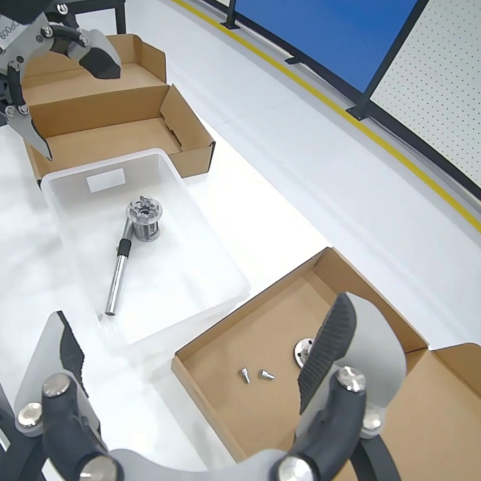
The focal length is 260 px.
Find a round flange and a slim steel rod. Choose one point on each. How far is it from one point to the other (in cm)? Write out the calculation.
Round flange: pixel (301, 346), depth ≈ 40.0 cm
Slim steel rod: pixel (118, 275), depth ≈ 41.6 cm
Gap in the image plane ≈ 30.6 cm
Depth gap = 41.6 − 40.0 = 1.6 cm
Total distance = √(gap in the image plane² + depth gap²) = √(30.6² + 1.6²) = 30.6 cm
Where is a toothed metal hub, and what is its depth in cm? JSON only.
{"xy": [145, 216], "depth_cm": 41.7}
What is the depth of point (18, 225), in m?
0.439
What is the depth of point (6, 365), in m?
0.343
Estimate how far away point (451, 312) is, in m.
1.229
